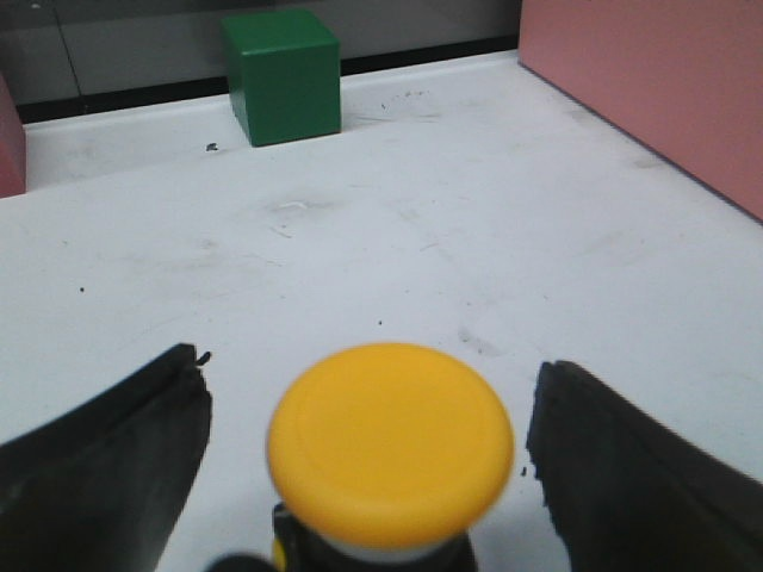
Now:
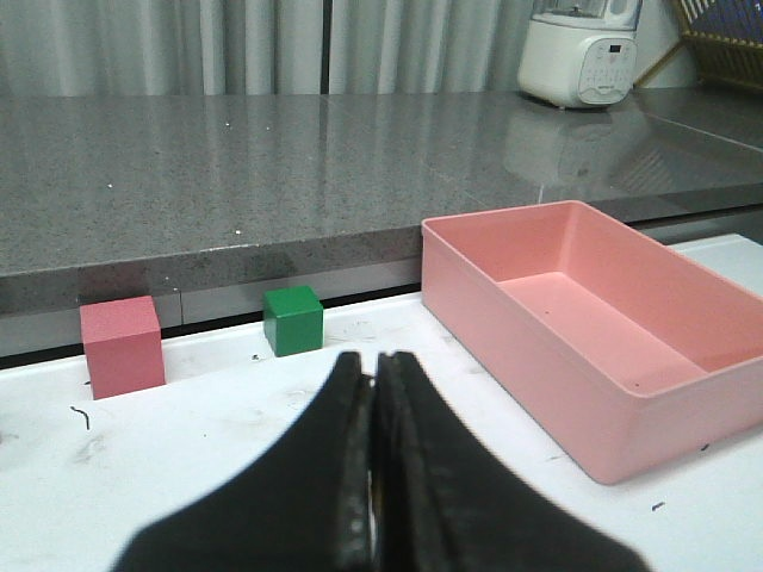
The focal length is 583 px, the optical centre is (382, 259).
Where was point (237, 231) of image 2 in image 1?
out of view
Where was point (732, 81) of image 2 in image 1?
out of view
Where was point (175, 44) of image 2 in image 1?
out of view
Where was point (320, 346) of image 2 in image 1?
[336, 128]
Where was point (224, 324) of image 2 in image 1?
[164, 98]
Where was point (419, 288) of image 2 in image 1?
[513, 44]
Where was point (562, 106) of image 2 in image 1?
out of view
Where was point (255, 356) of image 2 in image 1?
[212, 146]
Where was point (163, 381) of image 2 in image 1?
[22, 188]
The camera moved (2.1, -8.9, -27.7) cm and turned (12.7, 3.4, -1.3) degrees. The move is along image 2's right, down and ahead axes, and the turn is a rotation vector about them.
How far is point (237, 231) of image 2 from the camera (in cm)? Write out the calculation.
Match in image 1: out of view, so can't triangulate
Depth ≈ 60.4 cm
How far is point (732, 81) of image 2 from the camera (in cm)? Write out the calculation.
Match in image 1: out of view, so can't triangulate
Depth ≈ 162.7 cm
